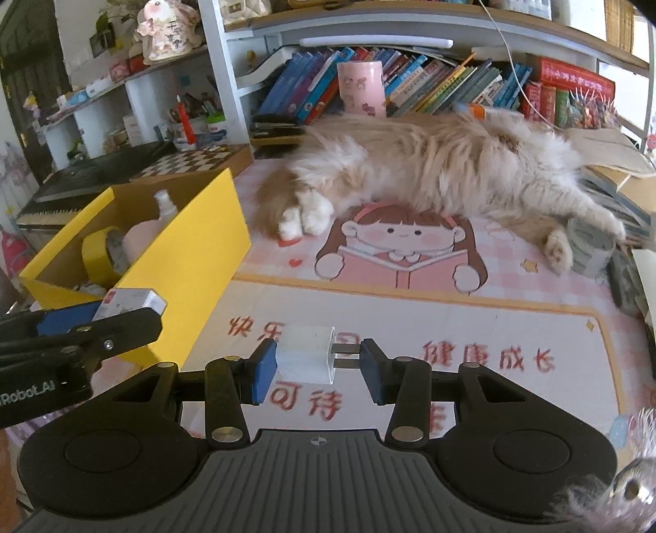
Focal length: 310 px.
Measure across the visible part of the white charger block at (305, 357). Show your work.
Actual span ~ 2.7 cm
Opposite edges: (304, 382), (307, 326)
Span in pixels = sqrt((307 - 304)**2 + (382 - 326)**2) = 56 px
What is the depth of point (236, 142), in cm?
64.9
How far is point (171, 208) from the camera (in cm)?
31.7
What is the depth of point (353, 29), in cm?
52.7
